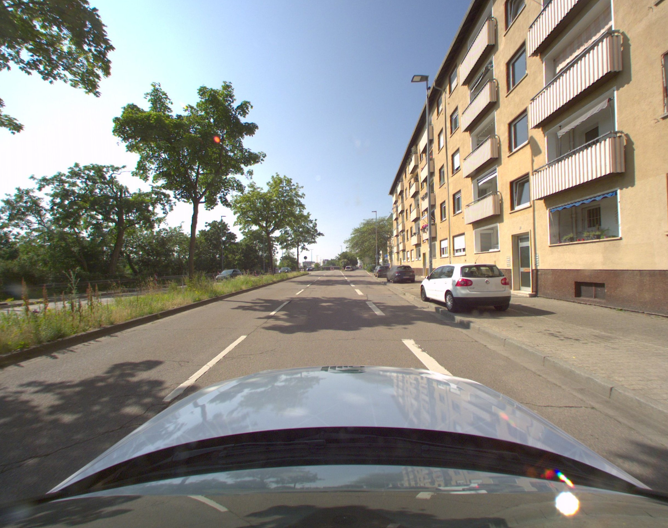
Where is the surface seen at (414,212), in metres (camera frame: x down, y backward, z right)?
(-5.50, -28.76, 8.77)

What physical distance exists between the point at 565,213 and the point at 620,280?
3753 millimetres

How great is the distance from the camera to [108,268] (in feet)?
81.1

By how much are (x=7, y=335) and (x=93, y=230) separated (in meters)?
26.8

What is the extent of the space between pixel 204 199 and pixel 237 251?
158ft

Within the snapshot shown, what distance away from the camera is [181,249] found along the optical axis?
35.8 m

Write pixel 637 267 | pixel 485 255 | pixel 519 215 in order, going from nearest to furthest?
pixel 637 267
pixel 519 215
pixel 485 255

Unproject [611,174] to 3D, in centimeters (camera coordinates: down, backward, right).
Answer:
(-247, -738, 782)

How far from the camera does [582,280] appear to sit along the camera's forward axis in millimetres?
8544

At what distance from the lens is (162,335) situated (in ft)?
19.4

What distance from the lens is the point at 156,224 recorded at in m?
29.3

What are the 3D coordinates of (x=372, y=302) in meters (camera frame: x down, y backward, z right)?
(1.58, -11.21, 1.61)

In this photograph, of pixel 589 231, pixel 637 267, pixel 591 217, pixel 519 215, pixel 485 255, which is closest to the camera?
pixel 637 267

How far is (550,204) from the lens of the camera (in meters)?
9.75

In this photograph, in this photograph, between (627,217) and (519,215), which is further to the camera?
(519,215)

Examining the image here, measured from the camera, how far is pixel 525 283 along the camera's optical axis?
1191 cm

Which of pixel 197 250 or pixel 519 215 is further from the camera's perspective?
pixel 197 250

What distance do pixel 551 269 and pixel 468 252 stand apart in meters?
6.60

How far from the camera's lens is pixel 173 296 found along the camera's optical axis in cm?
1019

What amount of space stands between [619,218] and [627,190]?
74cm

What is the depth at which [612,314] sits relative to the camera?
6766 mm

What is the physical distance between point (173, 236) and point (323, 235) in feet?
70.6

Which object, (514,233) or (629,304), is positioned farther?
(514,233)
